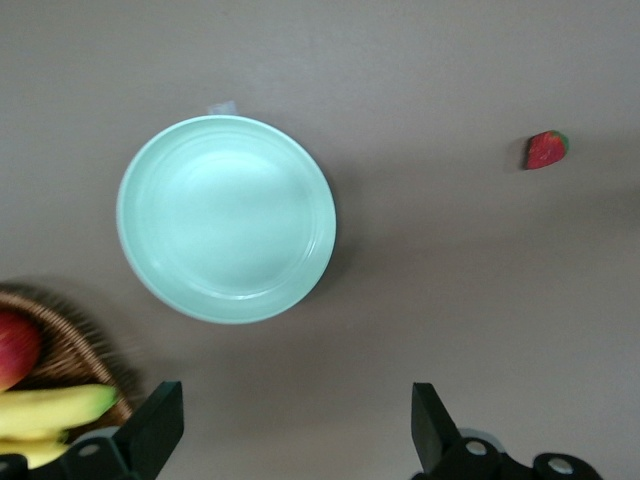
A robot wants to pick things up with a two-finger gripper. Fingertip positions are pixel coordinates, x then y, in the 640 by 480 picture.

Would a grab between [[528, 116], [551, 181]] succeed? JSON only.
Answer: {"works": true}

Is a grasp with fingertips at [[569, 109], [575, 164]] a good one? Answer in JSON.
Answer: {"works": false, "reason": "slips"}

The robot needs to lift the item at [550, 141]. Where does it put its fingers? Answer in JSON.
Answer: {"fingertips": [[541, 120], [551, 173]]}

